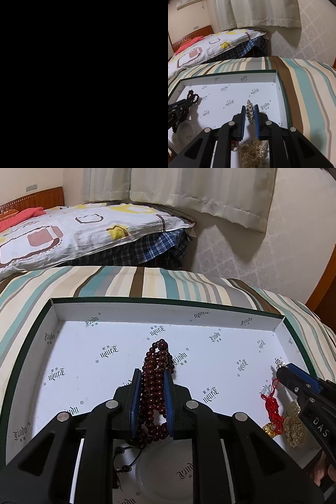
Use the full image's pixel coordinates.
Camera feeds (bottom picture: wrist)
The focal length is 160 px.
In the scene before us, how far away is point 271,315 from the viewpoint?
202mm

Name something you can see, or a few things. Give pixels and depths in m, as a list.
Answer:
- box (204,312): 0.185 m
- red charm (273,408): 0.130 m

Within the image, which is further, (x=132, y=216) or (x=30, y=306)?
(x=132, y=216)

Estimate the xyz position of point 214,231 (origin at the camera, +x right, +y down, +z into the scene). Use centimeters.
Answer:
(25.5, -54.0, 67.9)

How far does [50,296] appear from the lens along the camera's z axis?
19.0 centimetres

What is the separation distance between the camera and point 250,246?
613 millimetres

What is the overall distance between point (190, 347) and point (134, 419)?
11.6 cm

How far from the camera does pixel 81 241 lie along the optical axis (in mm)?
398

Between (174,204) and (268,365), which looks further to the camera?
(174,204)

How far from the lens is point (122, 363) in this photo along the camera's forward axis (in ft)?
0.482

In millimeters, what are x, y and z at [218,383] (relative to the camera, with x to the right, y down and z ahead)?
(53, 48, 152)

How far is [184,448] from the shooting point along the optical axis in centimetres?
10.6

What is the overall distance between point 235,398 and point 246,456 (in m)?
0.110

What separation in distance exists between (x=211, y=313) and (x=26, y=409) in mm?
222

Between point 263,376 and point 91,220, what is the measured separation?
0.729 metres

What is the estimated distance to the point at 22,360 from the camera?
9.4 cm

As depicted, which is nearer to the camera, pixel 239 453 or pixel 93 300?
pixel 239 453

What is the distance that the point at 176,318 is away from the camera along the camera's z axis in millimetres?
186
